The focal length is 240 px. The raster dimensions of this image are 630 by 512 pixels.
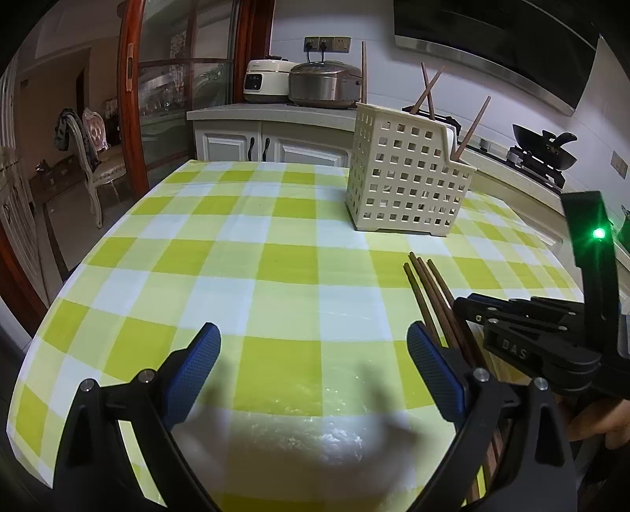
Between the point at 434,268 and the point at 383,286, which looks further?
the point at 434,268

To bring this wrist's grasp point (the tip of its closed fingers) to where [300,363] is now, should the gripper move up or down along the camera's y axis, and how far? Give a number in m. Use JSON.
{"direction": "down", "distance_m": 0.038}

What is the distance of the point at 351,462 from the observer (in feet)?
0.34

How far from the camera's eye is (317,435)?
11.9cm

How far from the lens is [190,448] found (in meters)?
0.10

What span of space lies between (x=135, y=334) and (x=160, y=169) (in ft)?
3.70

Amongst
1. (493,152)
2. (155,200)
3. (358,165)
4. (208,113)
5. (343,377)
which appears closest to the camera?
(343,377)

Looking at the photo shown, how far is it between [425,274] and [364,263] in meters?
0.07

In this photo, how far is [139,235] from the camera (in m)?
0.25

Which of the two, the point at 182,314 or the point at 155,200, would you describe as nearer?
the point at 182,314

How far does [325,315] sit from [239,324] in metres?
0.07

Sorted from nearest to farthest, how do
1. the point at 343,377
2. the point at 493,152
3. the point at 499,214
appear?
the point at 343,377 → the point at 499,214 → the point at 493,152

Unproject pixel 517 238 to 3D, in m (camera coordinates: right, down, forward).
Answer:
(0.395, -0.040, 0.347)

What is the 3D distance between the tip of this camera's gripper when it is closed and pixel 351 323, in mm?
67

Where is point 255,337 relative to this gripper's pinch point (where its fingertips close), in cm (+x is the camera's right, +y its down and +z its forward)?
(-4.3, 2.3, 4.0)

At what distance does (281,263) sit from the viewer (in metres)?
0.24

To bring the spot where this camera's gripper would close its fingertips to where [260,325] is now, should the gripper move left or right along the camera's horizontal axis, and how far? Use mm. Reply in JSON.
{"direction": "left", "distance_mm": 41}

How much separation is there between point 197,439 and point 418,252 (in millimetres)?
283

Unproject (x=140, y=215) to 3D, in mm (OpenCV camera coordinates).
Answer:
(-259, -66, 291)

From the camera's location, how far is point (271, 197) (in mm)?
349

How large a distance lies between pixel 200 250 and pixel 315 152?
0.58 meters

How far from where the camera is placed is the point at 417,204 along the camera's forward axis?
0.27m

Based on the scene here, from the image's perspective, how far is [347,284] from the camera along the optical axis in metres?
0.22

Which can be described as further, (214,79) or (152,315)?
(214,79)

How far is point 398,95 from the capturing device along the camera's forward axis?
93.1 cm

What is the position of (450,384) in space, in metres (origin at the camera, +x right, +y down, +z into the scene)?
(0.050, 0.046, 0.070)

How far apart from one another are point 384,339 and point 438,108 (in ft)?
3.85
